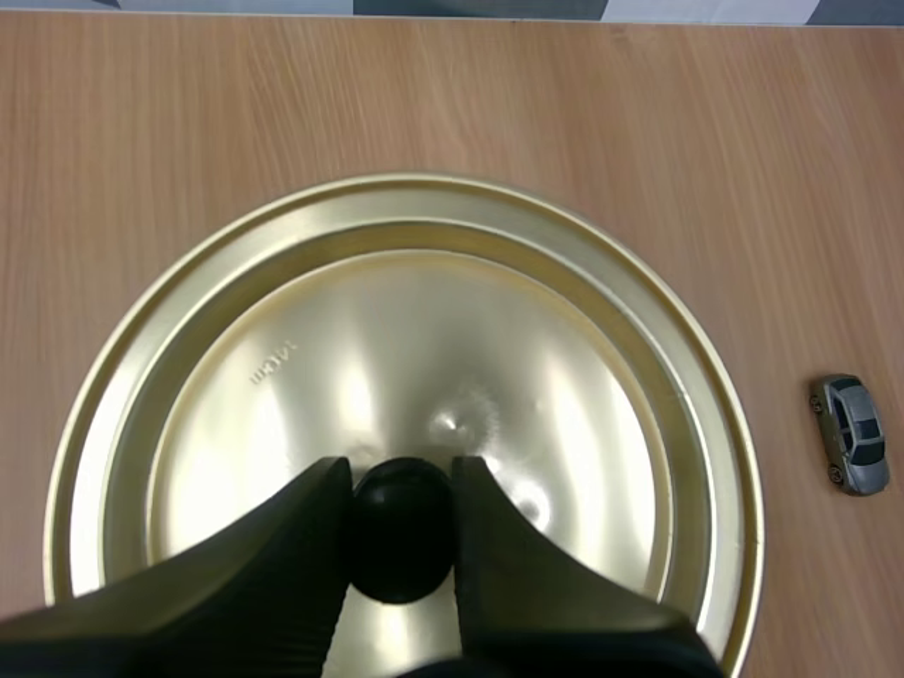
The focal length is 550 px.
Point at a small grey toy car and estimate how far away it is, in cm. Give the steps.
Location: (853, 431)
Edge pixels: (834, 374), (866, 494)
Span in pixels = √((866 - 834)² + (494 - 374)²) = 124 px
Real span ≈ 6.7 cm
Depth = focal length × real span / span in pixels = 550 × 6.7 / 124 = 29.7 cm
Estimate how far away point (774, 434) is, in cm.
31.1
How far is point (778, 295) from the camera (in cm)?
33.2
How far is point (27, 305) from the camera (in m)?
0.257
